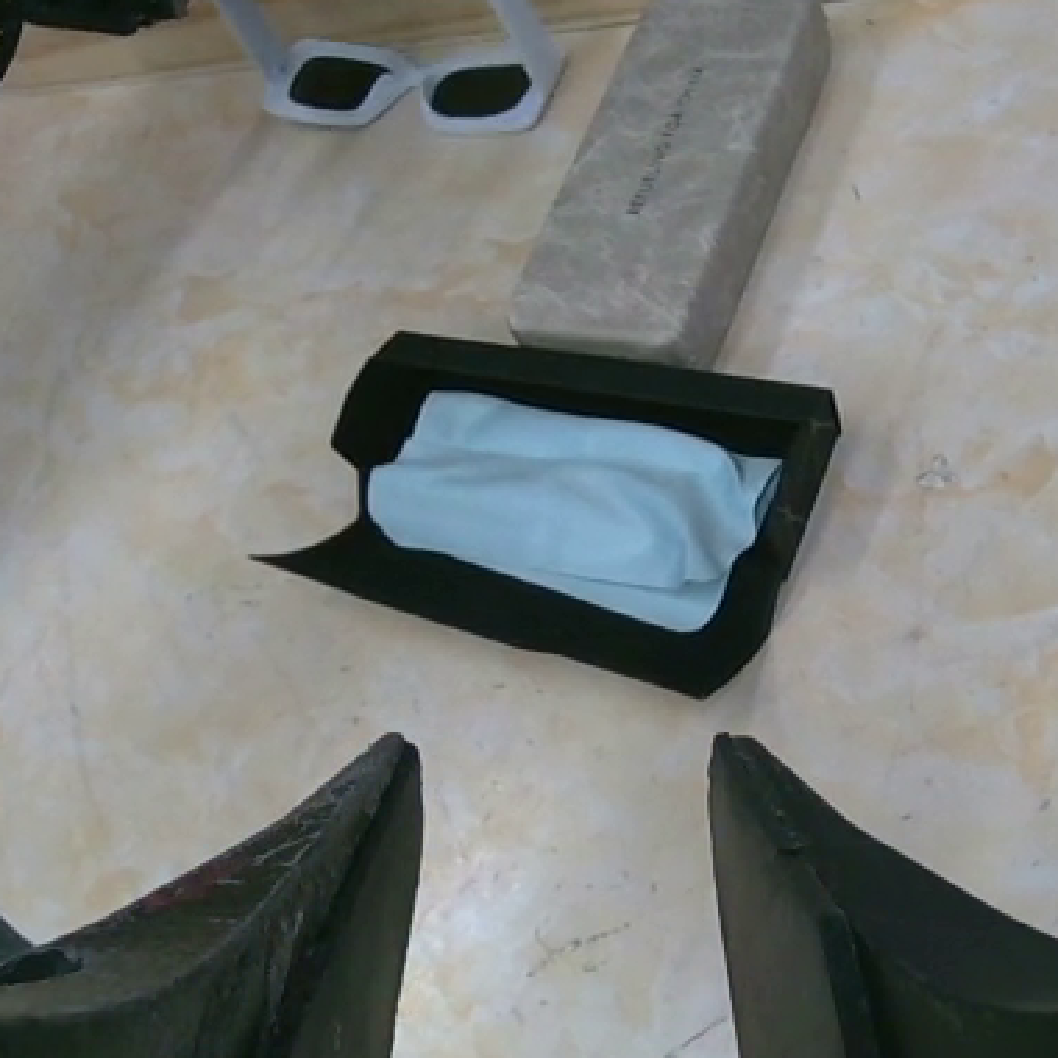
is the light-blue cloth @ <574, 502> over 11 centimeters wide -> no
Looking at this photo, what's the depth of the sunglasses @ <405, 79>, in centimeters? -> 49
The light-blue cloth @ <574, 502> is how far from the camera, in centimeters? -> 35
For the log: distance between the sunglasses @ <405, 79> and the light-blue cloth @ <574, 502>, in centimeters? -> 26
